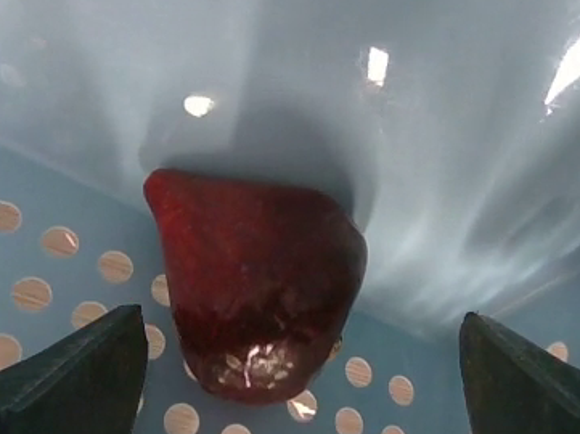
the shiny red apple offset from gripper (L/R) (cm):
0.7 to the left
